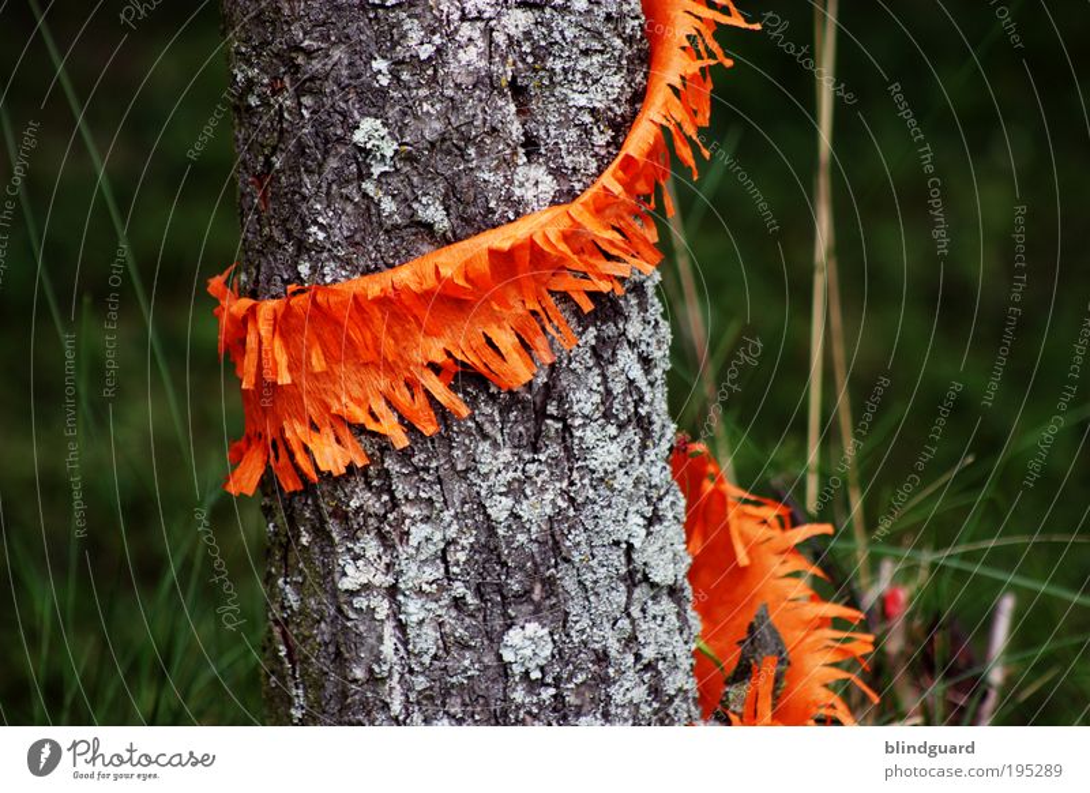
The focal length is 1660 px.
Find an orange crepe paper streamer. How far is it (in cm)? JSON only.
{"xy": [754, 581], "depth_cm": 67.4}
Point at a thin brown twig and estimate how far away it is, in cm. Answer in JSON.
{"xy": [996, 657], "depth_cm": 71.1}
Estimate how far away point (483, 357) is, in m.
0.574
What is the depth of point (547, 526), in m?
0.593
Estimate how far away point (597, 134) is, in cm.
58.3
